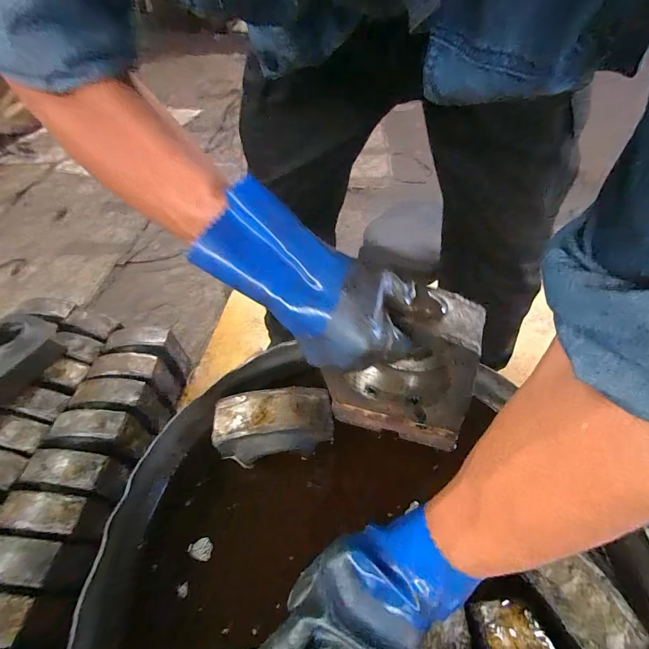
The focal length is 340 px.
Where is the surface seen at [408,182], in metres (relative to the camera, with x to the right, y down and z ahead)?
(0.424, -0.720, 1.739)

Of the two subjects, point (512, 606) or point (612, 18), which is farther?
point (512, 606)

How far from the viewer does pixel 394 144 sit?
5.715ft

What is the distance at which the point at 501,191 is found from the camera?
52.9 cm

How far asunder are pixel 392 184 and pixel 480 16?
1.685 metres

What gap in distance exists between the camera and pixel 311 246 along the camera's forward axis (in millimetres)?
261

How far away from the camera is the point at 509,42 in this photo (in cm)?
18.9

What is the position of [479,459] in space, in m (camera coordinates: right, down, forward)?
(0.101, 0.088, 0.218)

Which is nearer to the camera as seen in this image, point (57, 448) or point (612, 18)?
point (612, 18)

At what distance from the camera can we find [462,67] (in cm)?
22.1

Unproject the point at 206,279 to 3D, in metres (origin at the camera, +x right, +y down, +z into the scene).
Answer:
(-0.442, -0.165, 1.275)

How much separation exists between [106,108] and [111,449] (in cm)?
68.4

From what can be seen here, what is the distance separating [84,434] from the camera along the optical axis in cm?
71.6

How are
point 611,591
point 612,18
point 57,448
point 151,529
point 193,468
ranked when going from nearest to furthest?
point 612,18 < point 611,591 < point 151,529 < point 193,468 < point 57,448

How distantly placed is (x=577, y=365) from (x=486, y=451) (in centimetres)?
9.8

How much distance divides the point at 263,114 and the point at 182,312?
2.672ft

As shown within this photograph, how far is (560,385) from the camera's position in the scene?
0.170 m

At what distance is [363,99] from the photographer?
514mm

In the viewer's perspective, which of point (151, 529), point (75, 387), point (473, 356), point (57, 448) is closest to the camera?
point (473, 356)

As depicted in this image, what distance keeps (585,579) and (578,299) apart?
0.348 metres

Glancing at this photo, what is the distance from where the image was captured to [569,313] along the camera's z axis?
13.9 cm

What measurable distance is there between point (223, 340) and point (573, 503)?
1022 millimetres

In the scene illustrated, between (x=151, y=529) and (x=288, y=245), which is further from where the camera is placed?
(x=151, y=529)
